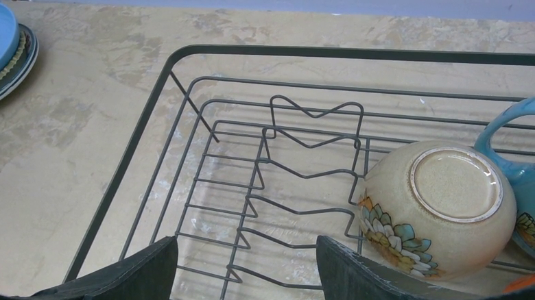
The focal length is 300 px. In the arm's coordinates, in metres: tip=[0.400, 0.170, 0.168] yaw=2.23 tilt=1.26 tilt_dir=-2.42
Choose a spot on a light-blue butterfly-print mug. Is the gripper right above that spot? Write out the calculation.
Light-blue butterfly-print mug: at (517, 170)
Where the gripper would land: (273, 281)
Offset right in the picture ≈ 0.199 m
Offset up in the picture ≈ 0.070 m
Picture right, in the arm's axes = (cos(yaw), sin(yaw)) = (cos(2.23), sin(2.23)) = (-0.612, 0.790)
Picture up, in the arm's axes = (-sin(yaw), cos(yaw)) = (-0.790, -0.612)
Move = offset right · picture right + offset up · picture up = 0.199 · (-0.612, 0.790) + 0.070 · (-0.790, -0.612) = (-0.177, 0.114) m
New position = tip + move = (0.400, 0.170) + (-0.177, 0.114) = (0.223, 0.284) m
Distance to move = √((-0.177)² + 0.114²) = 0.211 m
Lined up (within 0.02 m)? 0.211 ≥ 0.02, so no
